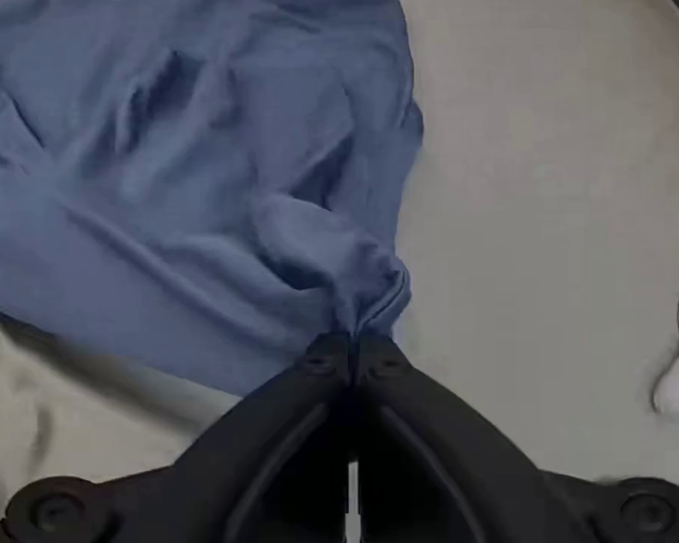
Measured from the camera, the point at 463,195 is 31.0 cm away.
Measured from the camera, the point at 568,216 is 31.0 cm away.
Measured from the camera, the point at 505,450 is 7.0 cm away.
